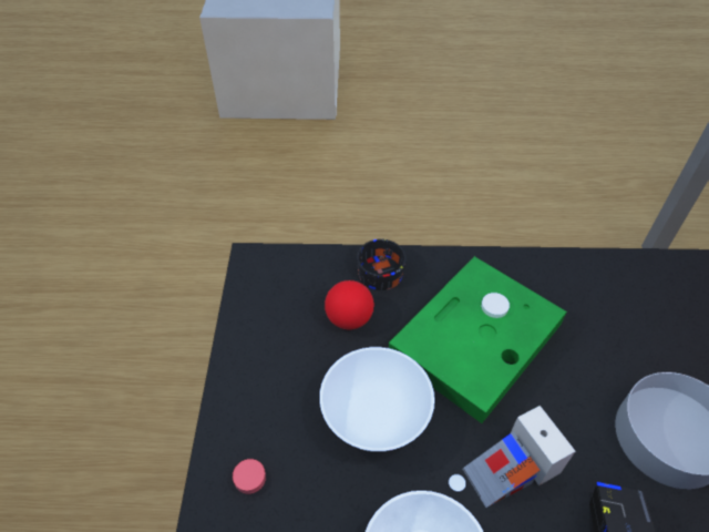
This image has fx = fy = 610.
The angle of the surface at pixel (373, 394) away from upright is 88°.
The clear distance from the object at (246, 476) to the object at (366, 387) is 0.090 meters.
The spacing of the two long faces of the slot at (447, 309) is 0.012 meters.
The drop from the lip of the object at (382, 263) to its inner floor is 0.032 meters.
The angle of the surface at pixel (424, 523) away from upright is 51°.
